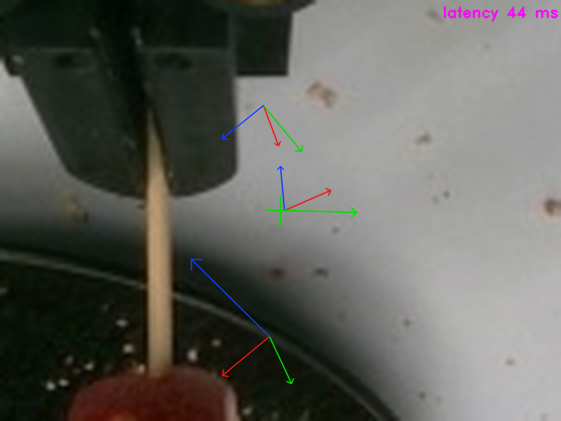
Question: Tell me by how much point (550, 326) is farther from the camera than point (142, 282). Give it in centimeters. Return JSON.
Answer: {"estimate_cm": 4}

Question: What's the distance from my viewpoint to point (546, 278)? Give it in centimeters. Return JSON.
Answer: {"estimate_cm": 19}

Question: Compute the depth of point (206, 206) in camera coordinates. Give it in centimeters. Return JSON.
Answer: {"estimate_cm": 18}

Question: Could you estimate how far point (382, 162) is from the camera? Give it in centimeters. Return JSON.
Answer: {"estimate_cm": 17}

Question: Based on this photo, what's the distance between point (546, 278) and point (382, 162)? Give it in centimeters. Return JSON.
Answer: {"estimate_cm": 5}

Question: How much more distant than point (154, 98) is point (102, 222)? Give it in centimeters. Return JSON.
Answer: {"estimate_cm": 10}

